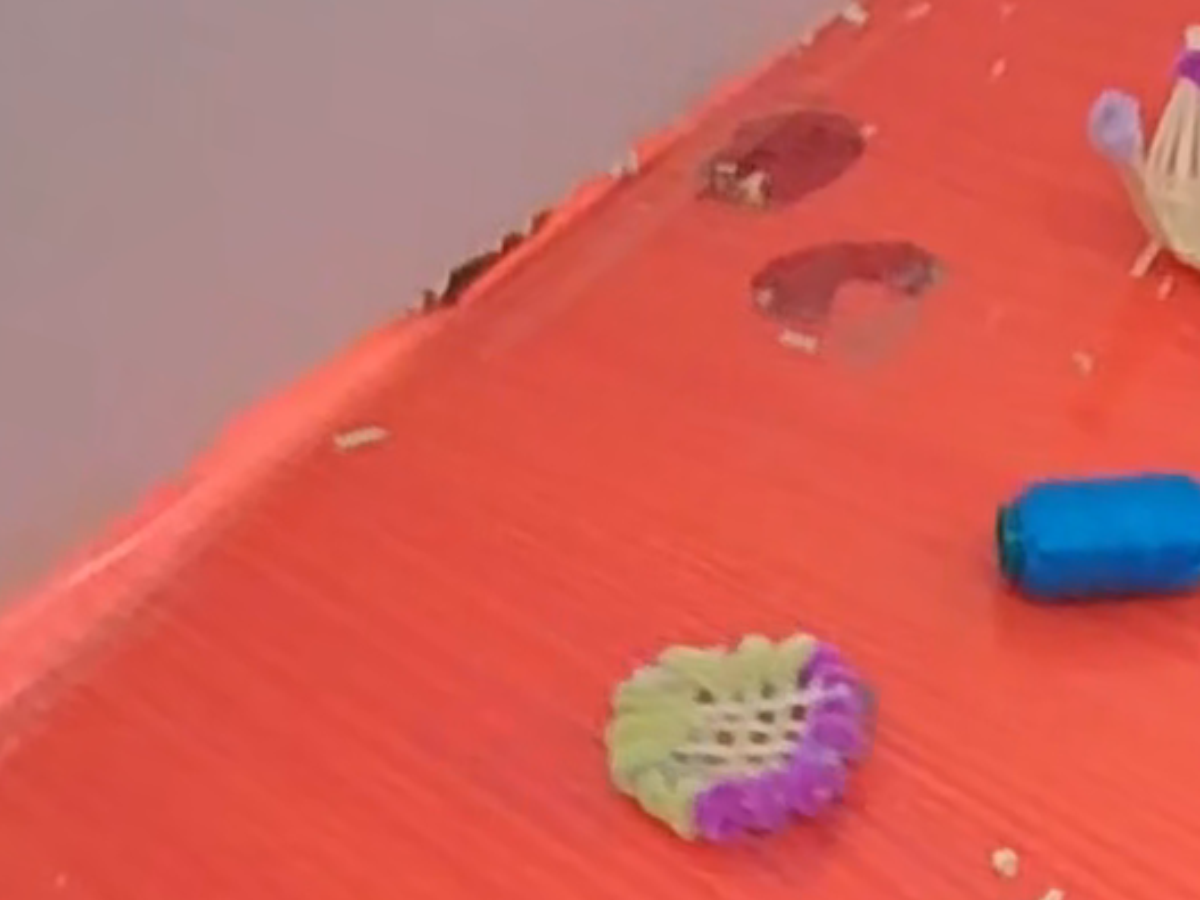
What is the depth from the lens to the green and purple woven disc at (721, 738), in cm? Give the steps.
Edges: (603, 738), (870, 738)
Real size parallel to the image plane ≈ 6.1 cm
Apparent size = 870 - 603 = 267 px
Focal length ≈ 1790 px
Distance from the camera = focal length × real size / apparent size = 1790 × 6.1 / 267 = 40.9 cm
